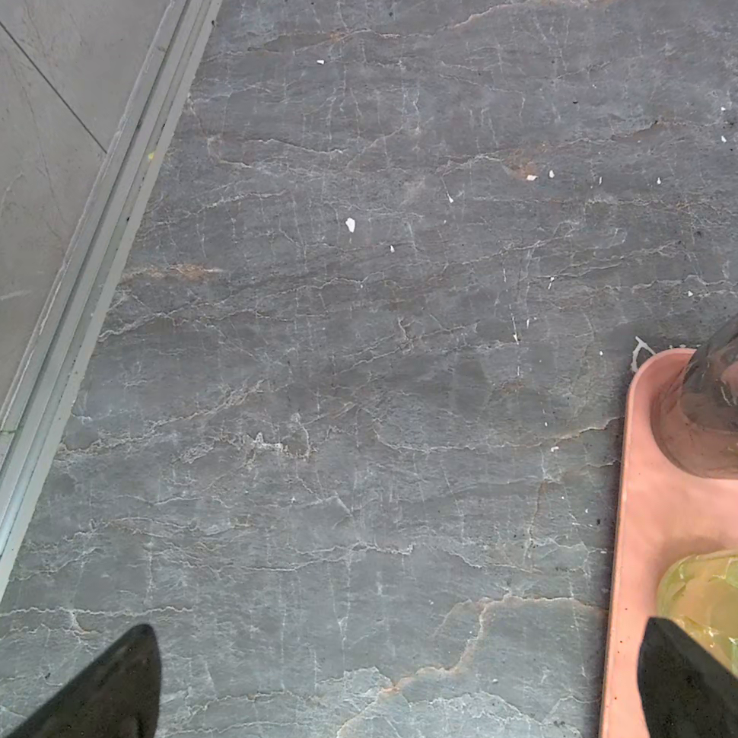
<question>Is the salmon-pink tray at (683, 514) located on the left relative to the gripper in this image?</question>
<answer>no</answer>
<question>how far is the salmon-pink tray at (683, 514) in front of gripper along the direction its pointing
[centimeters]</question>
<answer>16.1 centimetres</answer>
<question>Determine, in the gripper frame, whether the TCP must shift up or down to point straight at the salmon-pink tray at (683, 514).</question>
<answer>down</answer>
